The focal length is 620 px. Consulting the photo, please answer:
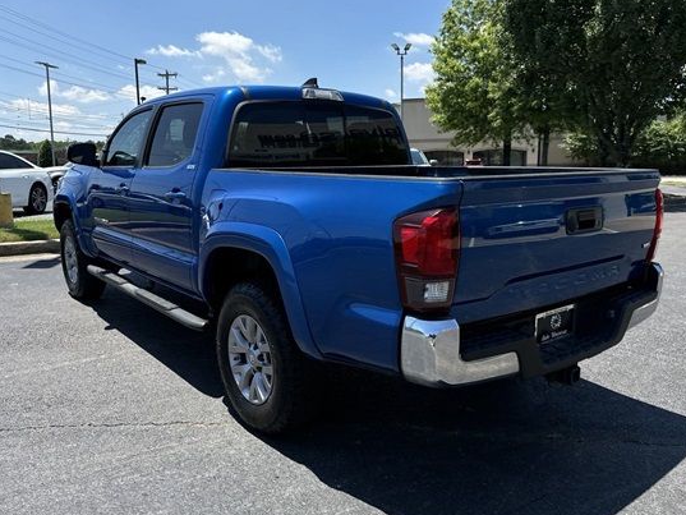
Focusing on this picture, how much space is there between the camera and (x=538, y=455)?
3.39 metres

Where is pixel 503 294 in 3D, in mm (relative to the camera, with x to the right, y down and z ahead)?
(741, 171, 2869)

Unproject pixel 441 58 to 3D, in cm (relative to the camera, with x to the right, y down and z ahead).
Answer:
(428, -867, 2711)

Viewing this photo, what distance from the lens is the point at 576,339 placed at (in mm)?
3316

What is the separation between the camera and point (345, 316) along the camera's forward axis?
2.91 metres

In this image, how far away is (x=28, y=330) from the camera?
5.69 m

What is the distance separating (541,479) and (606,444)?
62 centimetres

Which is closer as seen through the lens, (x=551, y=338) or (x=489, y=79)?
(x=551, y=338)

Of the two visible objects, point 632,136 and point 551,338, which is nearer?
point 551,338

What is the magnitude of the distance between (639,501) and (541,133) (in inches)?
1006

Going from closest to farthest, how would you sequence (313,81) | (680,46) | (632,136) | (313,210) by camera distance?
(313,210)
(313,81)
(680,46)
(632,136)

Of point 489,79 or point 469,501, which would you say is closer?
point 469,501

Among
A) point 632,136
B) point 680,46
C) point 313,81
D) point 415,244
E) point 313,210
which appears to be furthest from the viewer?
point 632,136

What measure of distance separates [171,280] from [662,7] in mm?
16744

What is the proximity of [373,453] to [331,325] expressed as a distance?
3.00 feet

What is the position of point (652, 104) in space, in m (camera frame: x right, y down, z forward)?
(9.45, -4.69, 19.04)

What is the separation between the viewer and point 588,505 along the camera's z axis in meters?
2.91

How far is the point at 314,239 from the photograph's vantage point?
119 inches

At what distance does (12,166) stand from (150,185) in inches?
463

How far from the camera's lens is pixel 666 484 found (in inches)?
121

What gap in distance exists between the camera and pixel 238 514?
284 centimetres

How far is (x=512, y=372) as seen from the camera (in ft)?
9.36

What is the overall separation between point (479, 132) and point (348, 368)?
2569 cm
